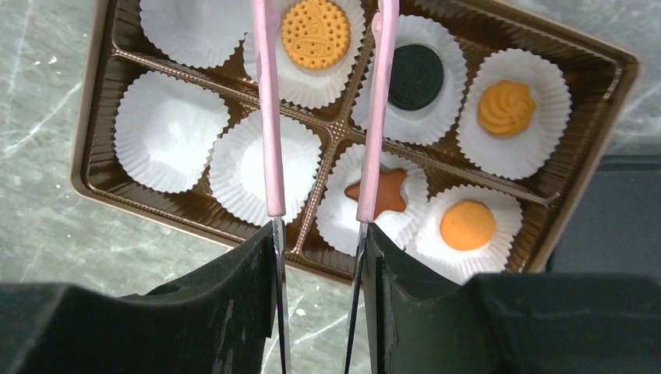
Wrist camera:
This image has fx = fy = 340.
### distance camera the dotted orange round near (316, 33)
approximately 23.8 centimeters

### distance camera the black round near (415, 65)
approximately 24.1 centimeters

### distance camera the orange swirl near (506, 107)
approximately 24.4 centimeters

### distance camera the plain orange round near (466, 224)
approximately 27.1 centimeters

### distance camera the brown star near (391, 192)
approximately 26.4 centimeters

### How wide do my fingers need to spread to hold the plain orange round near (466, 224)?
approximately 4.3 centimeters

